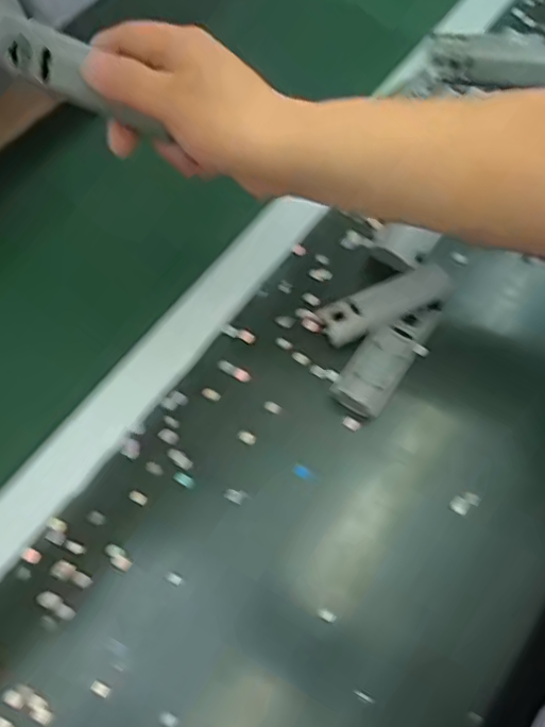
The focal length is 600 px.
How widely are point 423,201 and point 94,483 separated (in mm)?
284

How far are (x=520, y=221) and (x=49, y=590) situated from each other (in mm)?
373

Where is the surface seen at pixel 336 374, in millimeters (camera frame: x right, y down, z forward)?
(48, 9, 450)

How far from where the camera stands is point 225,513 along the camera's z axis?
409 mm

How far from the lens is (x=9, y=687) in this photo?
1.175 feet

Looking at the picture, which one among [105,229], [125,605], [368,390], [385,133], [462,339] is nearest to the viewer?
[385,133]

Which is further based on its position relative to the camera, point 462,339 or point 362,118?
point 462,339

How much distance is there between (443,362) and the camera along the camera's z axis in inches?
25.34

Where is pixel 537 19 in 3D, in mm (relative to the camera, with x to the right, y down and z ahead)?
(274, -352, 639)

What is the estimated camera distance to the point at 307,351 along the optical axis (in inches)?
18.23

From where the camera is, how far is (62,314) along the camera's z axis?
2.416 ft

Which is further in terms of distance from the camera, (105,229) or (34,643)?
(105,229)

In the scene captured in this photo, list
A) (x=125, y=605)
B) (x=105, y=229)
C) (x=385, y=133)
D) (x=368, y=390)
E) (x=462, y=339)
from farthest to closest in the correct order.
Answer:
1. (x=105, y=229)
2. (x=462, y=339)
3. (x=368, y=390)
4. (x=125, y=605)
5. (x=385, y=133)

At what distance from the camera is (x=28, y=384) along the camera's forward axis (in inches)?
29.36

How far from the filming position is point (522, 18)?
63.8 cm

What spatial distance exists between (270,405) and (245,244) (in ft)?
0.545

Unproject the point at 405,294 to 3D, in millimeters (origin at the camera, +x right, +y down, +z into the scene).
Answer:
(103, -52, 467)

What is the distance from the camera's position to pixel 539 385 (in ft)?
2.011

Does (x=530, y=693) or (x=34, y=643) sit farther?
(x=530, y=693)

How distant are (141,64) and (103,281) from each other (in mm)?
397

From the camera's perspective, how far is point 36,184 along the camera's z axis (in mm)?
665

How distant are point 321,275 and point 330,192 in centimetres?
12.2

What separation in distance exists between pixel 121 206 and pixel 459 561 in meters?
0.576
